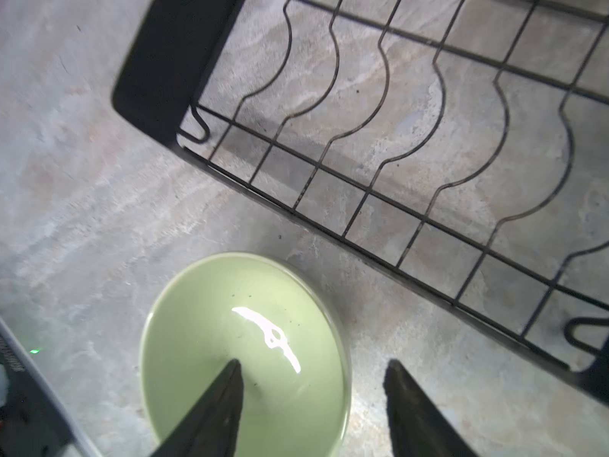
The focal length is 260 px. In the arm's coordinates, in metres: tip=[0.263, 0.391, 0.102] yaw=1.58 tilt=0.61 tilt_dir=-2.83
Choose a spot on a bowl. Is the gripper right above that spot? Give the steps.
Bowl: at (219, 328)
Going straight down, the gripper lands at: (344, 320)
Error right in the picture ≈ -0.077 m
Error up in the picture ≈ -0.002 m
Picture right, in the arm's axes = (cos(yaw), sin(yaw)) = (cos(1.58), sin(1.58)) = (-0.009, 1.000)
Picture up, in the arm's axes = (-sin(yaw), cos(yaw)) = (-1.000, -0.009)
Move = error right × picture right + error up × picture up = -0.077 × (-0.009, 1.000) + (-0.002) × (-1.000, -0.009) = (0.003, -0.077) m
New position = tip + move = (0.263, 0.391) + (0.003, -0.077) = (0.266, 0.314) m
Distance to move = √(0.003² + (-0.077)²) = 0.077 m
Lined up (within 0.02 m)? 0.077 ≥ 0.02, so no
